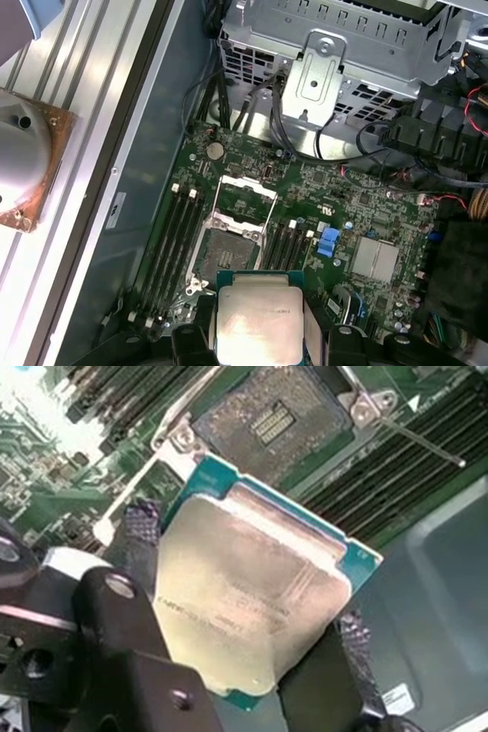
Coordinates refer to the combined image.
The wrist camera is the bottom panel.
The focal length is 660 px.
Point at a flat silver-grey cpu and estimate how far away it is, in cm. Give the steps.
Pixel: (245, 592)
Edges: (159, 538), (319, 637)
Size in the image = √((319 - 159)² + (637 - 538)²) = 188 px
Physical size ≈ 4.3 cm
Depth = focal length · physical size / size in the image = 660 · 4.3 / 188 = 15.1 cm
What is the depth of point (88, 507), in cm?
34.3
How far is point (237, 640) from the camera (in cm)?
15.0
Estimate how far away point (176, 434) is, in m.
0.313
